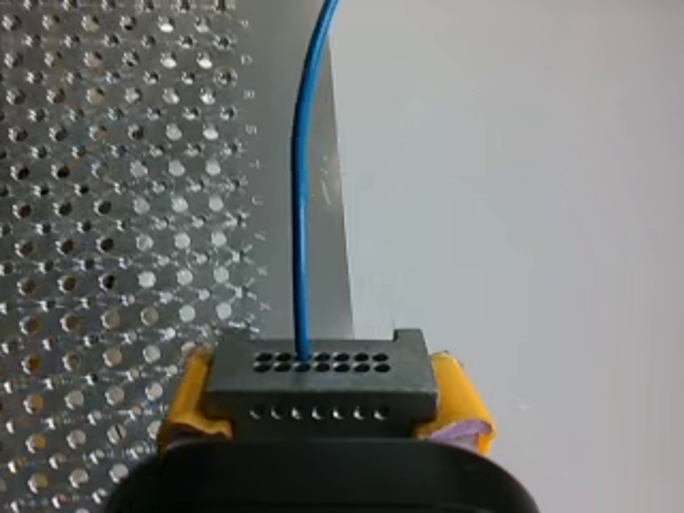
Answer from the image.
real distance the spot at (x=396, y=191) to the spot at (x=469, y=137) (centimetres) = 6
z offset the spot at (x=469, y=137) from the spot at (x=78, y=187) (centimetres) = 6
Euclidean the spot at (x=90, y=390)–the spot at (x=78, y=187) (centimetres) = 11
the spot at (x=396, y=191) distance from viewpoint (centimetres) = 39
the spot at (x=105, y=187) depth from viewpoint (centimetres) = 34
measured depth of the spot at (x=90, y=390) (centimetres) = 33
